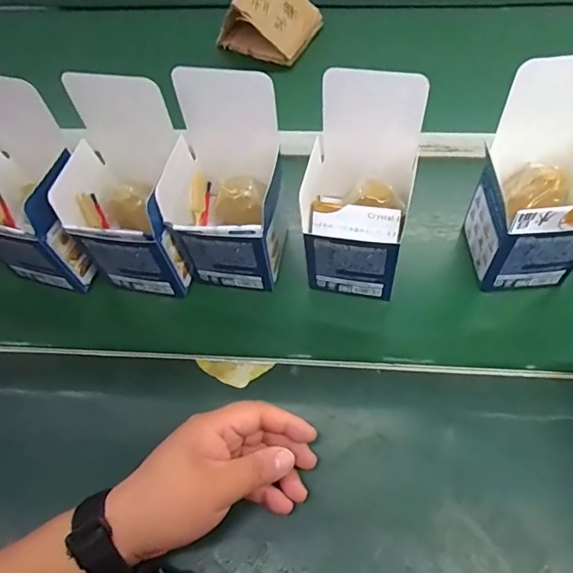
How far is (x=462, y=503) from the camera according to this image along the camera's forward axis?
361mm

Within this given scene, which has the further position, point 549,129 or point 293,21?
point 293,21

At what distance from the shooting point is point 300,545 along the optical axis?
1.191ft

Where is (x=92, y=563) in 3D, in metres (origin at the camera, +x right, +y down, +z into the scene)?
(-0.121, 0.174, 0.307)

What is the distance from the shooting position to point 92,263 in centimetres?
48.6

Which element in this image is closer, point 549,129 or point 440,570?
point 440,570

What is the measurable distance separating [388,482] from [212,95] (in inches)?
13.40

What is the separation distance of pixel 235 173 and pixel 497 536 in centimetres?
36.4

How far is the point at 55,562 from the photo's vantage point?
12.48 inches

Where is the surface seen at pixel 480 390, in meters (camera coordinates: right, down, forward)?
(0.166, 0.089, 0.403)

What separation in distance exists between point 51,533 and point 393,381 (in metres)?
0.277

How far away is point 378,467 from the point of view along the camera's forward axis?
0.386 m

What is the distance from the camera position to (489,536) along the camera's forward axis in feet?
1.141

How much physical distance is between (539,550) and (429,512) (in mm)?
81

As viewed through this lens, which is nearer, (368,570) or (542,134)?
(368,570)

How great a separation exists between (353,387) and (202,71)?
286 millimetres

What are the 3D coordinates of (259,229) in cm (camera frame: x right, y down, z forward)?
(-2.2, -4.7, 40.0)

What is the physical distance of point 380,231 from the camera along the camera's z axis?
409 mm

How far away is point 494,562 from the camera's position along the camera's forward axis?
1.113 ft

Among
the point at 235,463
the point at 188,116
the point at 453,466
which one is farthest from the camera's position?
the point at 188,116

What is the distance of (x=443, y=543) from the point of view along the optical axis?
0.350m

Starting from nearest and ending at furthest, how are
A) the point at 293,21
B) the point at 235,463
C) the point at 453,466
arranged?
the point at 235,463, the point at 453,466, the point at 293,21

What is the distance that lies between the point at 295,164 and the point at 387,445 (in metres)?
0.264
